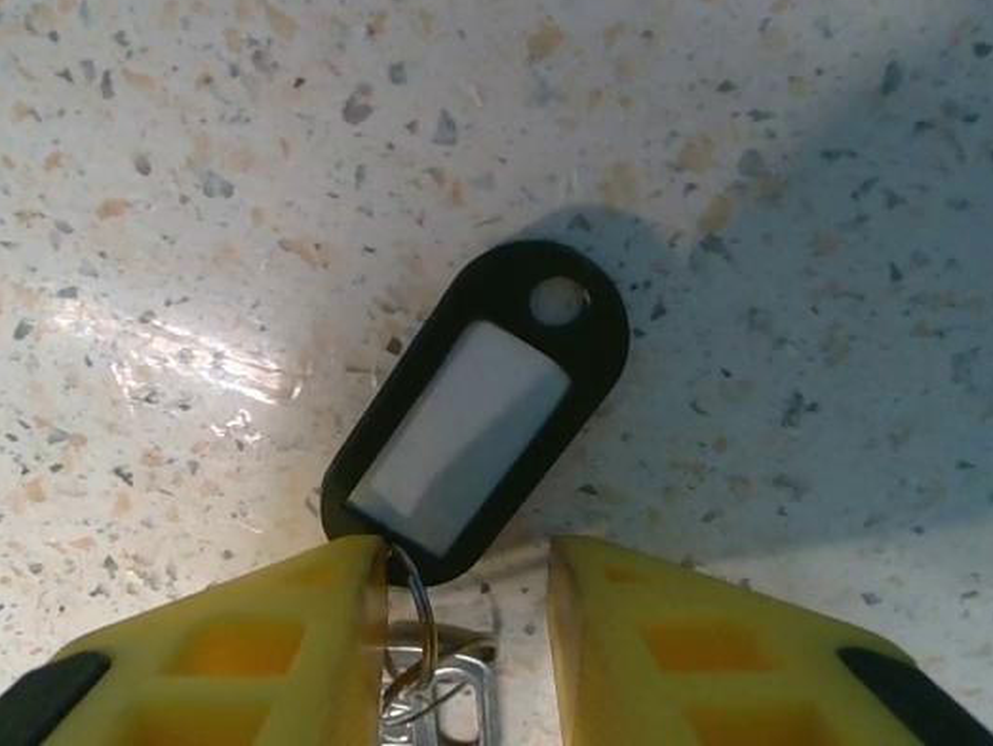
<question>In the picture from the camera on the wrist, what's the up/down difference between the keys seen at 478,410 and the gripper's direction line?
A: 2.2 cm down B: 2.2 cm up</question>
<answer>B</answer>
<question>For this image, determine the depth of the keys seen at 478,410.
A: 8.7 cm B: 5.0 cm</question>
<answer>A</answer>
